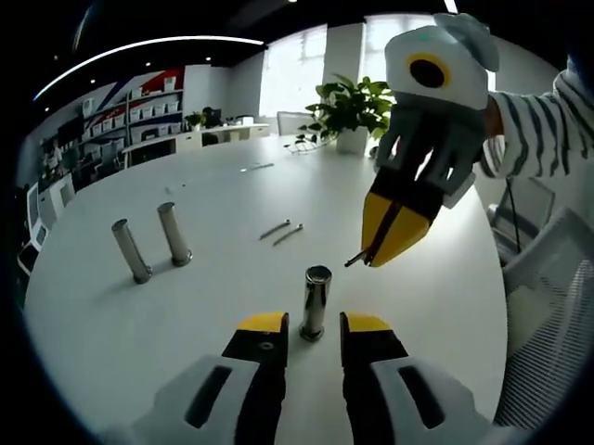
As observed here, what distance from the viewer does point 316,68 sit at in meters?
2.478

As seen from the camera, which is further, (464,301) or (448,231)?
(448,231)

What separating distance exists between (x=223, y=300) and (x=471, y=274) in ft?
0.959

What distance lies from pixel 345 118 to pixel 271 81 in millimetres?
3761

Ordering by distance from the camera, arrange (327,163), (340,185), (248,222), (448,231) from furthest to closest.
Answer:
(327,163) → (340,185) → (448,231) → (248,222)

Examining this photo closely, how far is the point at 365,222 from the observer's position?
0.435 feet

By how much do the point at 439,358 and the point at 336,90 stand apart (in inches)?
33.90

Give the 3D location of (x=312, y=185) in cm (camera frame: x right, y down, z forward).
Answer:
(0.7, -8.0, 39.4)

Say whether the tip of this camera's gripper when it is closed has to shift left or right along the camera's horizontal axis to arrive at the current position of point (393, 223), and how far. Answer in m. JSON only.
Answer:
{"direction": "right", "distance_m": 0.052}

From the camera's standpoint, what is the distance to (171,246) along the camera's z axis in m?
0.161

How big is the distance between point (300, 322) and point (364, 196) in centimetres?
29.0

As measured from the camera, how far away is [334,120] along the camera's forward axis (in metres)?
0.700

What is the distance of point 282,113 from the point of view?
1480 mm

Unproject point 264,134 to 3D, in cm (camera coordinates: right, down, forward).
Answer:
(-78.4, -156.8, 307.6)

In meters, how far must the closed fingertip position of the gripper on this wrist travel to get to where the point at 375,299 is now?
0.073

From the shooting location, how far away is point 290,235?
0.238 meters

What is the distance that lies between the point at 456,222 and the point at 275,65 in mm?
4391

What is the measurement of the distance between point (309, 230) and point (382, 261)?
0.141 metres

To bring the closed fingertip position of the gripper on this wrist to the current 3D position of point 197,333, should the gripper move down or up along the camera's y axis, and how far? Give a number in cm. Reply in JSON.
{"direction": "down", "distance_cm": 2.6}

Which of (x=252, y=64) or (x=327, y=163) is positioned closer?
(x=327, y=163)

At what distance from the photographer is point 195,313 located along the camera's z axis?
0.423 ft

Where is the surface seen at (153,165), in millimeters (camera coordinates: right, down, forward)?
(-611, -233, 556)

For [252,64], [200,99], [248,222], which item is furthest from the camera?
[200,99]

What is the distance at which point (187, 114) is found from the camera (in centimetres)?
377.8

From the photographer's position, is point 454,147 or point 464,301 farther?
point 464,301

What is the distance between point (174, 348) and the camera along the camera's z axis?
0.097 metres

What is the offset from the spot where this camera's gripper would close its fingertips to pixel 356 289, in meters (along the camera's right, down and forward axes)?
(0.041, 0.002, 0.055)
